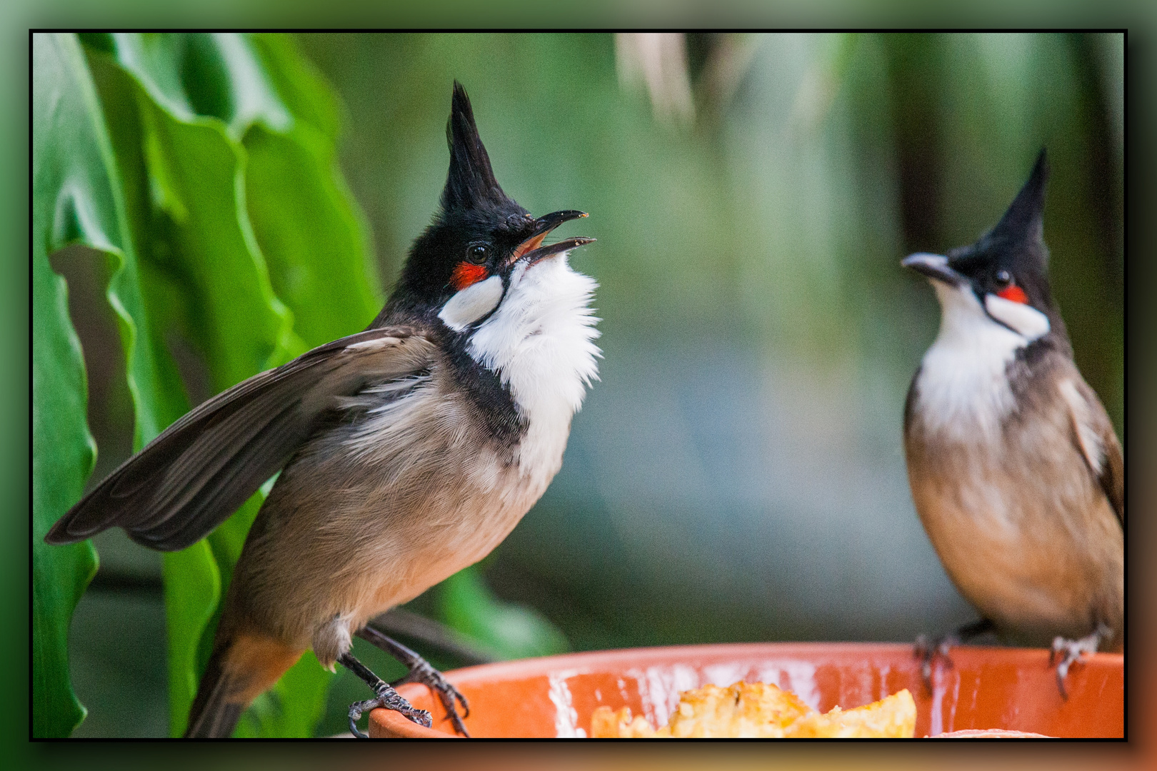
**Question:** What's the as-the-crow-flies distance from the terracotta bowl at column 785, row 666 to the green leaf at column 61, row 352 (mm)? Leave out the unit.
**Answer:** 174

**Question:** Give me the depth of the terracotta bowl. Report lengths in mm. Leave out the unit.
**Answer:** 333

